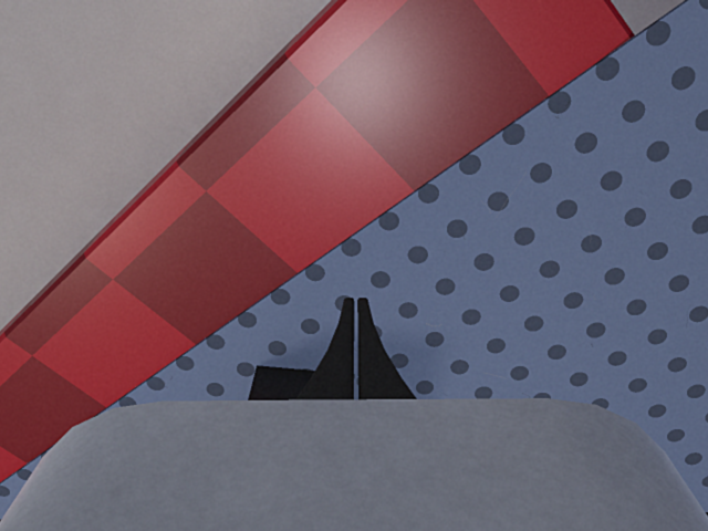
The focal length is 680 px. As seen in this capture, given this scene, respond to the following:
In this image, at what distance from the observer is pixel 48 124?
3.580 feet

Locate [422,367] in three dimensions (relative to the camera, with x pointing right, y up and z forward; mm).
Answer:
(30, -45, 299)

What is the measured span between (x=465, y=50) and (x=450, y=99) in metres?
0.017

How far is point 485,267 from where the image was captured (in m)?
0.272

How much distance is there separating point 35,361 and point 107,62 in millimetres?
844

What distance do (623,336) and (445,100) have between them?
13.0 centimetres

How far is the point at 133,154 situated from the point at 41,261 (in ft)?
0.932

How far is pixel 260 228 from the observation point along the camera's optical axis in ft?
0.883

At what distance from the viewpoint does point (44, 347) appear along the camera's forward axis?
11.91 inches

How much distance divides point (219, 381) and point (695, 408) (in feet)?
0.709

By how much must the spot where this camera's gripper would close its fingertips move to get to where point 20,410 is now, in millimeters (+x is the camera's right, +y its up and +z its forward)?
(-157, -59, 174)

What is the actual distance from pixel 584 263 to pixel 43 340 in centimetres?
23.3

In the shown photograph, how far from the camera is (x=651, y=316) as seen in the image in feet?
0.923

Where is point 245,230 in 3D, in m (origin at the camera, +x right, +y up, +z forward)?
(-0.043, 0.014, 0.270)

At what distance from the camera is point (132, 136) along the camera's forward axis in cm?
109.6

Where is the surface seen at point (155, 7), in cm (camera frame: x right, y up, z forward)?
(-28.9, 37.7, 99.6)

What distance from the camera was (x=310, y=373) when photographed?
29.9 cm

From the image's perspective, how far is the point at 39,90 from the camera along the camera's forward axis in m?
1.064

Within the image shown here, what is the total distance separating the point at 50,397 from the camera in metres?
0.317
